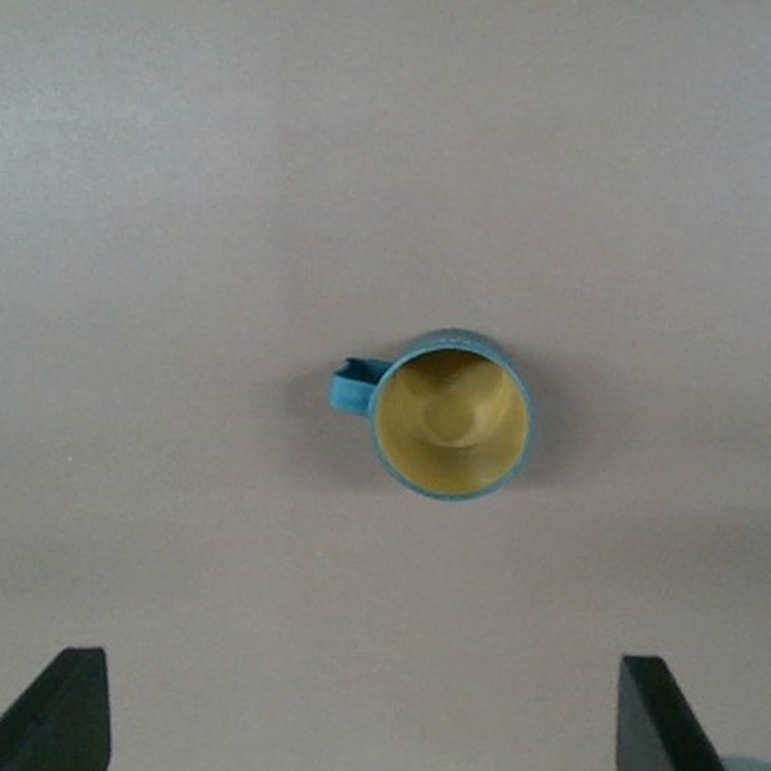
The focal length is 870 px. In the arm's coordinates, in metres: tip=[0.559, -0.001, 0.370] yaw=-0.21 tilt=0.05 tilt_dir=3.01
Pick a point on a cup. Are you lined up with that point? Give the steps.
Cup: pixel (450, 407)
Going straight down, the gripper lands at: (432, 382)
Offset right in the image ≈ 0.011 m
Offset up in the image ≈ -0.016 m
Image right, in the arm's axes = (cos(yaw), sin(yaw)) = (cos(-0.21), sin(-0.21)) = (0.978, -0.208)
Image up, in the arm's axes = (-sin(yaw), cos(yaw)) = (0.208, 0.978)
Move = offset right × image right + offset up × image up = 0.011 × (0.978, -0.208) + (-0.016) × (0.208, 0.978) = (0.007, -0.018) m
Goal = tip + move = (0.559, -0.001) + (0.007, -0.018) = (0.566, -0.019) m
Length of the move = √(0.007² + (-0.018)²) = 0.019 m
Lined up (within 0.02 m)? 0.019 < 0.02, so yes
